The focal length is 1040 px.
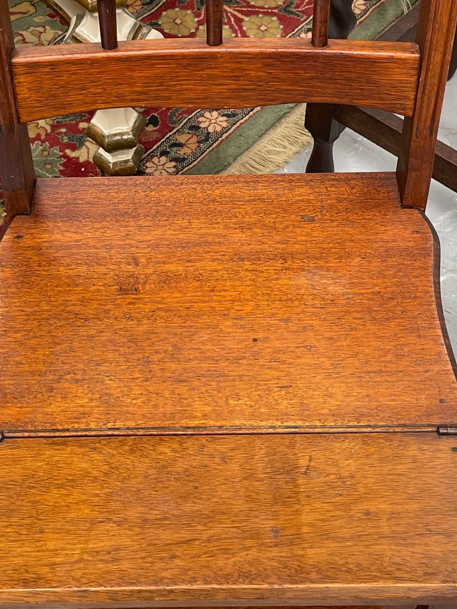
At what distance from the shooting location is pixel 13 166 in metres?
1.06

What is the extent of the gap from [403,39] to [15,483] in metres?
1.19

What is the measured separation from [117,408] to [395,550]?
0.27m

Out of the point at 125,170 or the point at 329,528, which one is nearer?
the point at 329,528

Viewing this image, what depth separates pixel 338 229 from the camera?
1.10 m

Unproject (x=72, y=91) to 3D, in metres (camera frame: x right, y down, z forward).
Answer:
(-0.16, -0.21, 1.03)

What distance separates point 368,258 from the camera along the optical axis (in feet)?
3.54

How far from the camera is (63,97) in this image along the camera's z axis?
3.37 ft

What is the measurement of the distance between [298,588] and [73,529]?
0.64 feet

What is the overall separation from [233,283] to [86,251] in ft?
0.52

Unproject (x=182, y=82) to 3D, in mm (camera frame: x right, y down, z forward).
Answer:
(-46, -224, 1036)

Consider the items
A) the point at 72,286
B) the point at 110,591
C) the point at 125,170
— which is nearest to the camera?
the point at 110,591

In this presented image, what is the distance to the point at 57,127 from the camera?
1.85 meters

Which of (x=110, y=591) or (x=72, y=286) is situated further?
(x=72, y=286)

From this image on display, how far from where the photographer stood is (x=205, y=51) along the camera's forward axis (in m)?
1.01

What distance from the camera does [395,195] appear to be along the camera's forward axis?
3.70 ft

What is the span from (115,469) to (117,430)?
0.12ft

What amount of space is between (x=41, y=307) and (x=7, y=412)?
0.12m

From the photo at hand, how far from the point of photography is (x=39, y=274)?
1061 millimetres

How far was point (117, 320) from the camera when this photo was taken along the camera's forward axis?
1034 mm

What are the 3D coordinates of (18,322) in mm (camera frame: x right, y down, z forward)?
(-207, 17, 1032)

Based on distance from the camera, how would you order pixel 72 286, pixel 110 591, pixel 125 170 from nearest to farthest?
pixel 110 591 → pixel 72 286 → pixel 125 170
